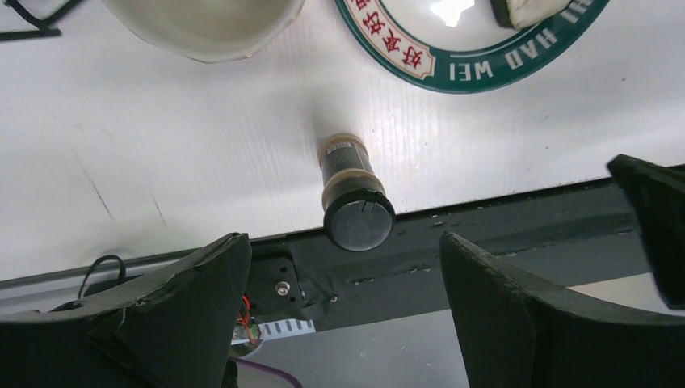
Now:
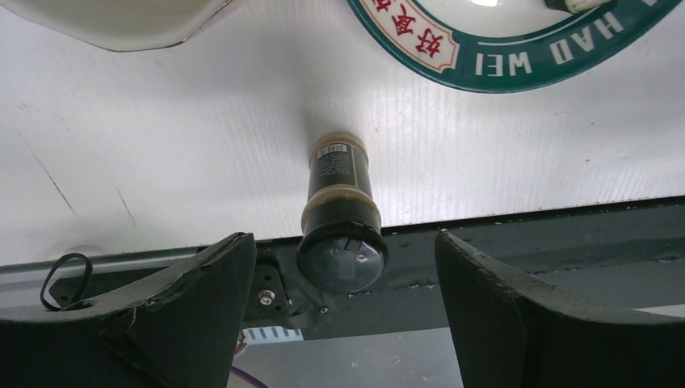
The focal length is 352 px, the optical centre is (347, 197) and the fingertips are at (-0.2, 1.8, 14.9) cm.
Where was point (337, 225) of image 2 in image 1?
[354, 193]
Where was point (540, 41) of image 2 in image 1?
[497, 52]
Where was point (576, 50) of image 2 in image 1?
[524, 58]
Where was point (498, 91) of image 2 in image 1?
[469, 92]
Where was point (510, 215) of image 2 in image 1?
[489, 199]
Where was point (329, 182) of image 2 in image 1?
[341, 168]
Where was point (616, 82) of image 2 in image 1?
[560, 82]
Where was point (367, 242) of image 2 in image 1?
[379, 203]
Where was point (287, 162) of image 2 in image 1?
[299, 161]
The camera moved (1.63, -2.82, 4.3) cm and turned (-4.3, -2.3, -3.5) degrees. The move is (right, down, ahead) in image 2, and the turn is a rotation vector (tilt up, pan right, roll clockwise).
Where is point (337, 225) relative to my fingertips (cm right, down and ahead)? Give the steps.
Same point in image 1: (354, 193)
Lens distortion: small
Corrected for the turn = (354, 193) rotated by (4.3, 2.3, 3.5) degrees = (369, 167)
Disparity in y = 167 − 225 = -58 px
Pixels from centre = 167 − 197 = -30 px
Depth = (focal length × move down − pixels from centre × move ahead) ÷ disparity = (352 × (-2.82) − (-30) × 4.3) ÷ (-58) = (-992.64 − (-129)) ÷ (-58) = -863.64 ÷ (-58) = 14.9 cm
Right of the camera = (x − centre x) × depth ÷ focal length = (337 − 347) × 14.9 ÷ 352 = -0.4 cm
Down from the camera = (y − centre y) × depth ÷ focal length = (225 − 197) × 14.9 ÷ 352 = 1.2 cm
From the fingertips = (right, down, depth) − fingertips = (-0.4, 1.2, 14.9) − (-0.2, 1.8, 14.9) = (-0.2, -0.6, 0.0) cm
Between the fingers? yes
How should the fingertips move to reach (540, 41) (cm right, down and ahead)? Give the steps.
Same point in image 1: (497, 52)
Lens distortion: small
Corrected for the turn = (497, 52) rotated by (4.3, 2.3, 3.5) degrees = (529, 27)
Disparity in y = 27 − 41 = -14 px
Pixels from centre = 27 − 197 = -170 px
Depth = (focal length × move down − pixels from centre × move ahead) ÷ disparity = (352 × (-2.82) − (-170) × 4.3) ÷ (-14) = (-992.64 − (-731)) ÷ (-14) = -261.64 ÷ (-14) = 18.7 cm
Right of the camera ≈ 10.4 cm
Down from the camera ≈ -8.4 cm
From the fingertips = (right, down, depth) − fingertips = (10.4, -8.4, 18.7) − (-0.2, 1.8, 14.9) = (10.6, -10.2, 3.8) cm
Between the fingers? no
